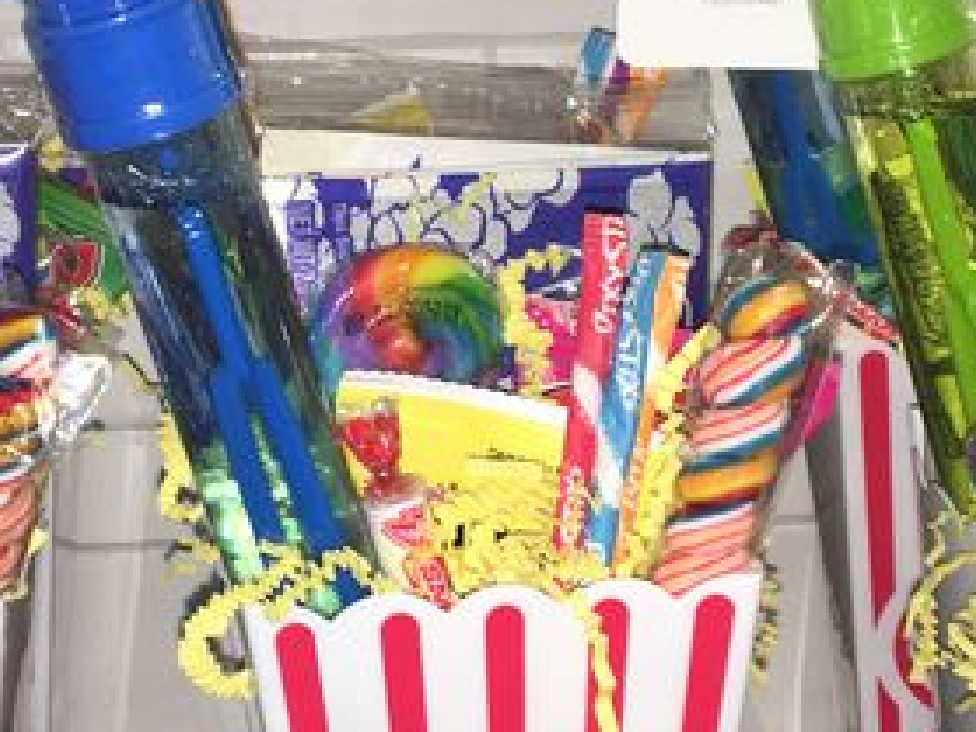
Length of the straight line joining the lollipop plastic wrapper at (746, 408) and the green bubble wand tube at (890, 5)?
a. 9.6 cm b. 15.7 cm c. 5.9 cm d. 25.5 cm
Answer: a.
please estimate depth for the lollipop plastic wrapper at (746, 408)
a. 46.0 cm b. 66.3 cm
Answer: b.
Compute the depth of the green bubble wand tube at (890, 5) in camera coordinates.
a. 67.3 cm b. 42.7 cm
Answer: a.
